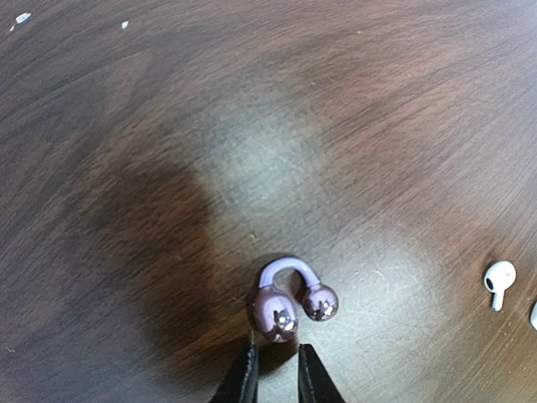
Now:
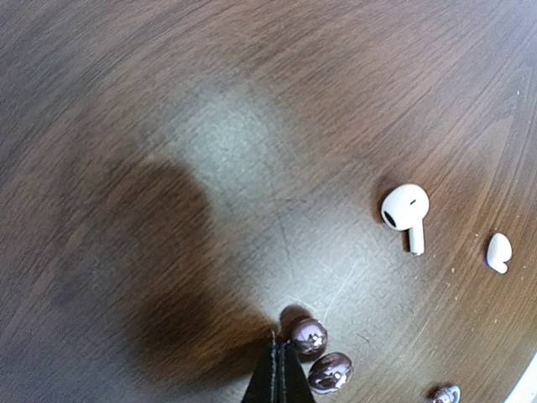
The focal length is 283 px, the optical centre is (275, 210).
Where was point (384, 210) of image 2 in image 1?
[487, 277]
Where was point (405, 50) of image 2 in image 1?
[514, 157]
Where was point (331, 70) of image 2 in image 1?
[477, 172]
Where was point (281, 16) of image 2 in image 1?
[455, 122]
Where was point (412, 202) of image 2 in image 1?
[507, 275]
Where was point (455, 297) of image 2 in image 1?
[506, 344]
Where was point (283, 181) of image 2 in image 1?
[441, 252]
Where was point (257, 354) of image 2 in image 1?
on the gripper
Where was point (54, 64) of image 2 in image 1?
[293, 109]
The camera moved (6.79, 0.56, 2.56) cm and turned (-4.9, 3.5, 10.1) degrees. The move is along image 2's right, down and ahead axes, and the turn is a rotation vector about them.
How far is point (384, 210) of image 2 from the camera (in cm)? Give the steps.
Match in image 1: (487, 277)
Lens distortion: too large to triangulate
Depth ≈ 10.1 cm
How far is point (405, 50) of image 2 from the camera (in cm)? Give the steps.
Match in image 1: (514, 157)
Lens distortion: too large to triangulate
Depth ≈ 10.4 cm
